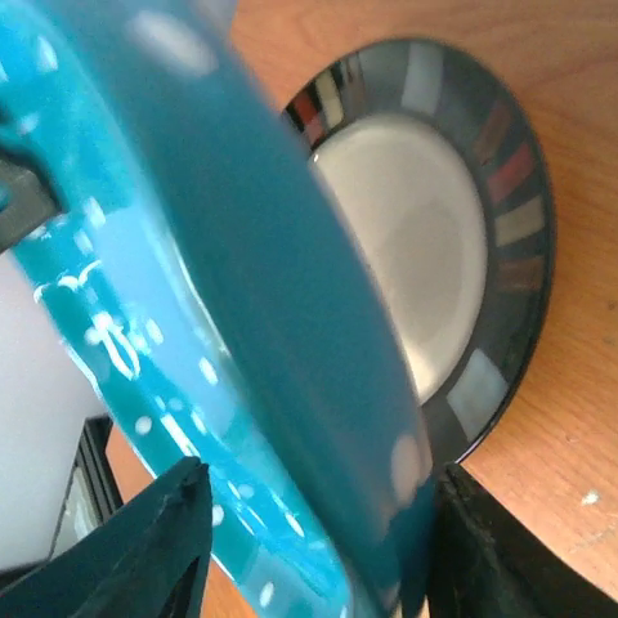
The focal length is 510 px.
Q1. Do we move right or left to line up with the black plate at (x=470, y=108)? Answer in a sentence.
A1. In the photo, the black plate is found to the right of the gripper.

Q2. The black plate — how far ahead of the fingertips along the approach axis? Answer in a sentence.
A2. The remaining forward travel before the fingers are even with the black plate is 17.0 cm.

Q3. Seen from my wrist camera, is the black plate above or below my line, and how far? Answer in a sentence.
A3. The up/down offset of the black plate from the tool axis, in the gripper's frame, is 4.8 cm up.

